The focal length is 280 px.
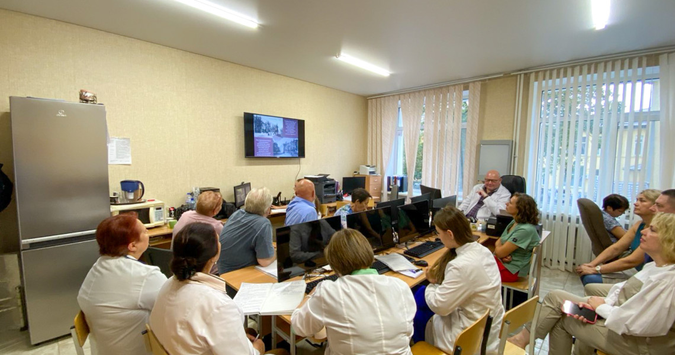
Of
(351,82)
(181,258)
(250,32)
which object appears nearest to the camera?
(181,258)

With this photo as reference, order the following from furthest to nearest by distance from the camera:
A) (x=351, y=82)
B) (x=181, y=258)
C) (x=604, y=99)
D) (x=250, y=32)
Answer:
(x=351, y=82)
(x=604, y=99)
(x=250, y=32)
(x=181, y=258)

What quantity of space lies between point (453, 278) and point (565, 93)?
3.91 meters

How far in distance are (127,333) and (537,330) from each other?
9.12 ft

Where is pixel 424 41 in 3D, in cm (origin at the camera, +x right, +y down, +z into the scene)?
(103, -160, 328)

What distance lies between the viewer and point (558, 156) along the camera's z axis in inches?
160

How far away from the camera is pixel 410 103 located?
5566 mm

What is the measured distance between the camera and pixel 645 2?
2381 millimetres

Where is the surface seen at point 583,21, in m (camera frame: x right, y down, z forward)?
(2.39, -1.52, 2.71)

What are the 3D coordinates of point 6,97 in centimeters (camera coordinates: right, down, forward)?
(-303, -73, 255)

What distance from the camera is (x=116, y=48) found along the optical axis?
3078mm

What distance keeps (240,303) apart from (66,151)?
2.18 m

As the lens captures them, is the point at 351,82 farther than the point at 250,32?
Yes

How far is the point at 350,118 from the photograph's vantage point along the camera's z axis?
601 centimetres

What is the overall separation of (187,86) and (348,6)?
7.82 ft

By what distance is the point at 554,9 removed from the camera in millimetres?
2512

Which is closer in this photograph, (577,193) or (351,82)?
(577,193)

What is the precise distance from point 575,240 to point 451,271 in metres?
3.70

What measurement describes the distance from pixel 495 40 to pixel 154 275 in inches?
153

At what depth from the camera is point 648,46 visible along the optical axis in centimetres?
331

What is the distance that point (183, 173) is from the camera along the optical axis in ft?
12.0

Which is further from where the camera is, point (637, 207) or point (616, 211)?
point (616, 211)

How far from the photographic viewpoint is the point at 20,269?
2580 mm
